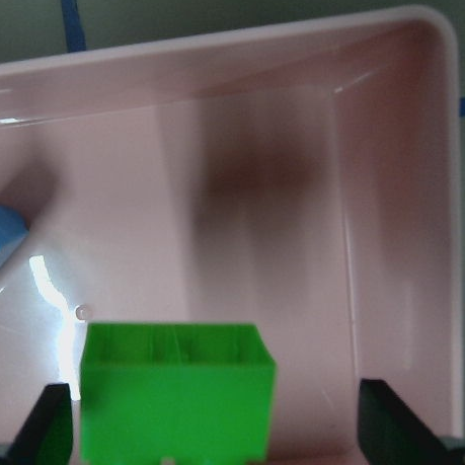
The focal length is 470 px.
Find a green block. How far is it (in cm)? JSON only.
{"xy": [176, 388], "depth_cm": 14.4}
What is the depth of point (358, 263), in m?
0.256
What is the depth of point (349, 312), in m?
0.271
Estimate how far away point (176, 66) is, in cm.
17.8
